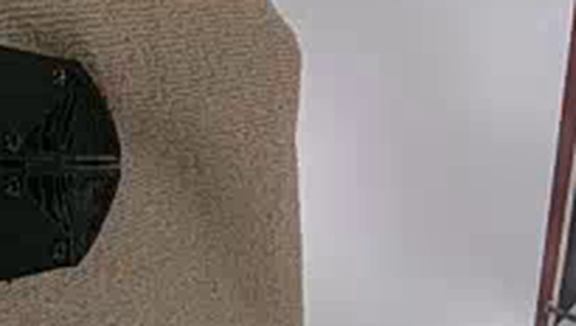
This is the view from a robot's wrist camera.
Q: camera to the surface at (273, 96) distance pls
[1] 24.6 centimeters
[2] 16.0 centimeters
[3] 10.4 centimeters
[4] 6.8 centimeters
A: [1]
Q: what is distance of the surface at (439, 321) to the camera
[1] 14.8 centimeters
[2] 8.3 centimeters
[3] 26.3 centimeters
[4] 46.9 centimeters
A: [4]
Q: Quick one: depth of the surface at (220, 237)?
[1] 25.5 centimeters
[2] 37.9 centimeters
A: [1]
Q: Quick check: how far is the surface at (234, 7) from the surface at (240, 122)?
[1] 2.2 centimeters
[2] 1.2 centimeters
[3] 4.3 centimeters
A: [3]
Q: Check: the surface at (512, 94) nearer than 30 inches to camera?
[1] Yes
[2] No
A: [1]
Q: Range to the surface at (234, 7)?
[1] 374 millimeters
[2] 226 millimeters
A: [2]
